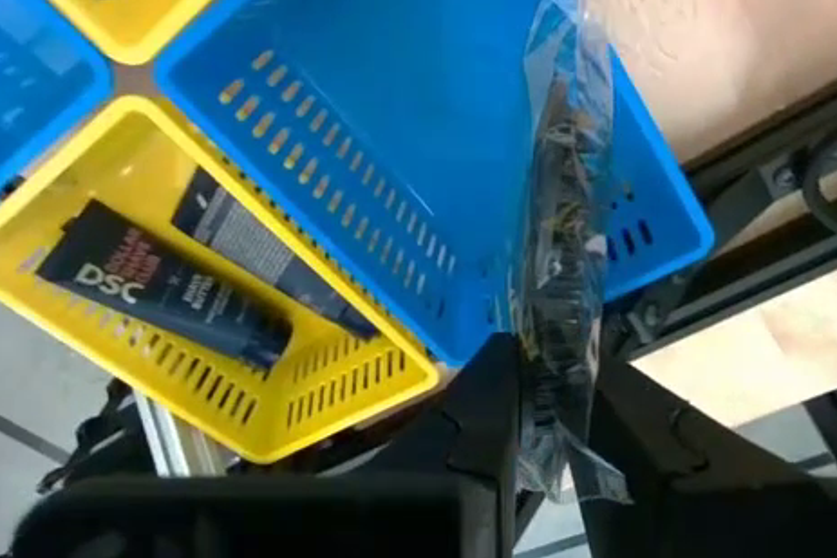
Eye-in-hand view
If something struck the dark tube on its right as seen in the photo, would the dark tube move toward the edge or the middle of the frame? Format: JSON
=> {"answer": "the edge"}
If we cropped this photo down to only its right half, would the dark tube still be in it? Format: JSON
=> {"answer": "no"}
